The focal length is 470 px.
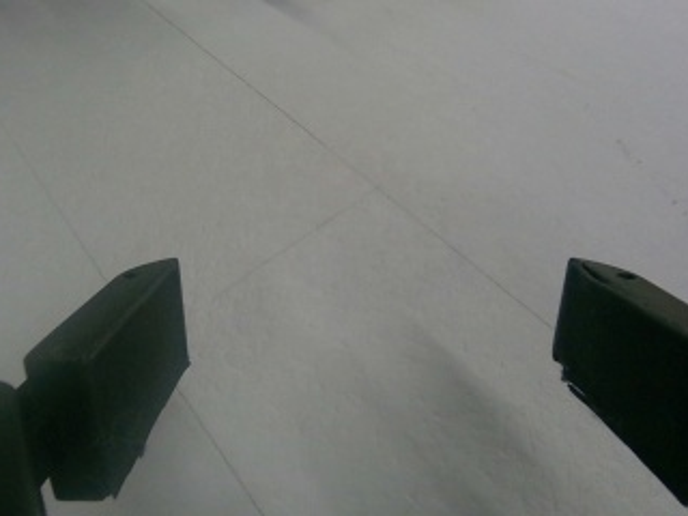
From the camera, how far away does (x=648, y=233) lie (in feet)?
0.528

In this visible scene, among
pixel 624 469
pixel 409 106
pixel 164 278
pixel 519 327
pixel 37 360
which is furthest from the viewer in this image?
pixel 409 106

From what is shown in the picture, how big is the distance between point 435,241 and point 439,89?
0.268ft

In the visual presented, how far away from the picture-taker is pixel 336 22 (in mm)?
231

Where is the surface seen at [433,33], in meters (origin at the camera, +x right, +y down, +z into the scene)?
(0.043, -0.109, 0.226)

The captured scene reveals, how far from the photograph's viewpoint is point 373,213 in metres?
0.164

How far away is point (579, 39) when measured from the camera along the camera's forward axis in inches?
8.84

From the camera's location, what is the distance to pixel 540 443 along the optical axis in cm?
12.3

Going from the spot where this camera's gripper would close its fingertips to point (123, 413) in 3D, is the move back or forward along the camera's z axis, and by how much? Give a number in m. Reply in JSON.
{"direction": "back", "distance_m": 0.043}

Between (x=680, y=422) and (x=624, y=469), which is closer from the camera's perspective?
(x=680, y=422)

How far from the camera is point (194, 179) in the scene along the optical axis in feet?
0.564

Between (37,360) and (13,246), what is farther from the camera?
(13,246)

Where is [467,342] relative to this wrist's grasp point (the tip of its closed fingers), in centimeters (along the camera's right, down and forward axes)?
(3.1, 1.8, 2.5)

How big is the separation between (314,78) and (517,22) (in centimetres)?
10.8

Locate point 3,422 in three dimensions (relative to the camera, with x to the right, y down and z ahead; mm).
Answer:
(-42, 20, 55)

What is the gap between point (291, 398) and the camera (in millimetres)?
128

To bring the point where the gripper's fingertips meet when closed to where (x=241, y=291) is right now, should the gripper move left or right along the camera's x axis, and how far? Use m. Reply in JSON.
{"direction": "left", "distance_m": 0.037}

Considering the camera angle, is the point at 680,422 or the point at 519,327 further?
the point at 519,327

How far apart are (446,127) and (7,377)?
0.566ft

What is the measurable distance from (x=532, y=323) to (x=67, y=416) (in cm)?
12.3

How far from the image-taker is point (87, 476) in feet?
0.212

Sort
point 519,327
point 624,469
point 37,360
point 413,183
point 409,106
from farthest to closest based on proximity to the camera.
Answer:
1. point 409,106
2. point 413,183
3. point 519,327
4. point 624,469
5. point 37,360

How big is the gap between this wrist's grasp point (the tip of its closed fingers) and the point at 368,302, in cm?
3.3

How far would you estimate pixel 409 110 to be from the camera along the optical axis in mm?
194

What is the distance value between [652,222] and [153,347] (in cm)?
16.5

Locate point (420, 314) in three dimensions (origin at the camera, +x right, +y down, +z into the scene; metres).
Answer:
(0.023, 0.017, 0.142)

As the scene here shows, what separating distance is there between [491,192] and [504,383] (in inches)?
2.79
